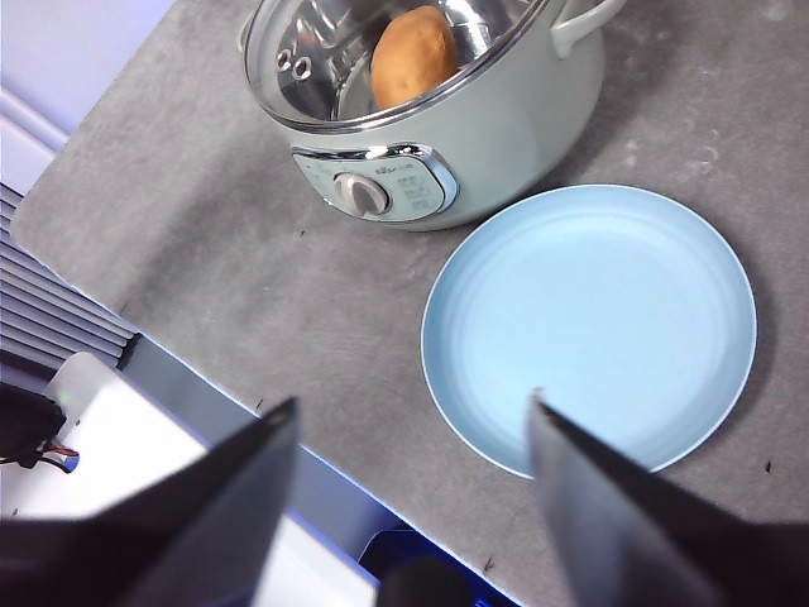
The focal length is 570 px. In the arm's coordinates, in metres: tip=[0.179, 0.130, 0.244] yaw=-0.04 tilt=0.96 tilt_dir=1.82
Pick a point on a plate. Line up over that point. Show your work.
Plate: pixel (599, 296)
Spot straight below the gripper: (565, 548)
Error right in the picture ≈ 0.043 m
Error up in the picture ≈ 0.150 m
Picture right, in the arm's axes = (cos(yaw), sin(yaw)) = (cos(-0.04), sin(-0.04)) = (0.999, -0.040)
Picture up, in the arm's axes = (-sin(yaw), cos(yaw)) = (0.040, 0.999)
Move = error right × picture right + error up × picture up = 0.043 × (0.999, -0.040) + 0.150 × (0.040, 0.999) = (0.049, 0.148) m
New position = tip + move = (0.179, 0.130) + (0.049, 0.148) = (0.228, 0.278) m
Distance to move = √(0.049² + 0.148²) = 0.156 m
Lined up before the move (within 0.02 m)? 0.156 ≥ 0.02, so no
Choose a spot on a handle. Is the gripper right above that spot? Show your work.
Handle: pixel (569, 30)
Spot straight below the gripper: (565, 548)
Error right in the picture ≈ 0.054 m
Error up in the picture ≈ 0.259 m
Picture right, in the arm's axes = (cos(yaw), sin(yaw)) = (cos(-0.04), sin(-0.04)) = (0.999, -0.040)
Picture up, in the arm's axes = (-sin(yaw), cos(yaw)) = (0.040, 0.999)
Move = error right × picture right + error up × picture up = 0.054 × (0.999, -0.040) + 0.259 × (0.040, 0.999) = (0.064, 0.257) m
New position = tip + move = (0.179, 0.130) + (0.064, 0.257) = (0.243, 0.387) m
Distance to move = √(0.064² + 0.257²) = 0.265 m
Lined up (within 0.02 m)? 0.265 ≥ 0.02, so no
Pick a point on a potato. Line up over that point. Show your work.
Potato: pixel (413, 60)
Spot straight below the gripper: (565, 548)
Error right in the picture ≈ -0.050 m
Error up in the picture ≈ 0.302 m
Picture right, in the arm's axes = (cos(yaw), sin(yaw)) = (cos(-0.04), sin(-0.04)) = (0.999, -0.040)
Picture up, in the arm's axes = (-sin(yaw), cos(yaw)) = (0.040, 0.999)
Move = error right × picture right + error up × picture up = -0.050 × (0.999, -0.040) + 0.302 × (0.040, 0.999) = (-0.038, 0.304) m
New position = tip + move = (0.179, 0.130) + (-0.038, 0.304) = (0.141, 0.434) m
Distance to move = √((-0.038)² + 0.304²) = 0.306 m
Lined up before the move (within 0.02 m)? 0.306 ≥ 0.02, so no
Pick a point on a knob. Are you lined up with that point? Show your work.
Knob: pixel (363, 196)
Spot straight below the gripper: (565, 548)
Error right in the picture ≈ -0.095 m
Error up in the picture ≈ 0.212 m
Picture right, in the arm's axes = (cos(yaw), sin(yaw)) = (cos(-0.04), sin(-0.04)) = (0.999, -0.040)
Picture up, in the arm's axes = (-sin(yaw), cos(yaw)) = (0.040, 0.999)
Move = error right × picture right + error up × picture up = -0.095 × (0.999, -0.040) + 0.212 × (0.040, 0.999) = (-0.086, 0.216) m
New position = tip + move = (0.179, 0.130) + (-0.086, 0.216) = (0.093, 0.346) m
Distance to move = √((-0.086)² + 0.216²) = 0.232 m
Lined up (within 0.02 m)? 0.232 ≥ 0.02, so no
